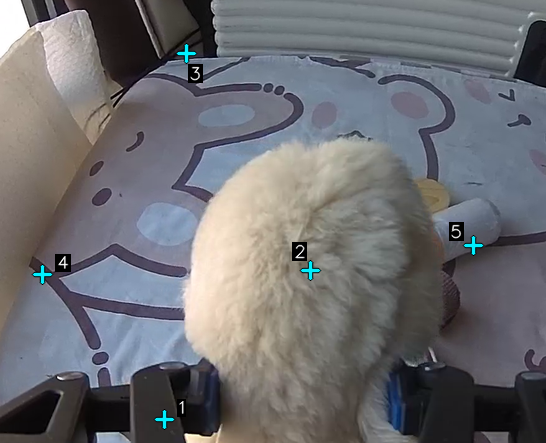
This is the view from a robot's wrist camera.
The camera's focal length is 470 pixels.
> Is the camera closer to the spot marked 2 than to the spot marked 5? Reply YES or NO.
YES
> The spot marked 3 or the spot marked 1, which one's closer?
the spot marked 1
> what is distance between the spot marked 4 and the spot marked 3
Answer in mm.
around 393 mm
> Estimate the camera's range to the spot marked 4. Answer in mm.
around 428 mm
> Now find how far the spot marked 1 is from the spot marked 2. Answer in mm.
around 51 mm
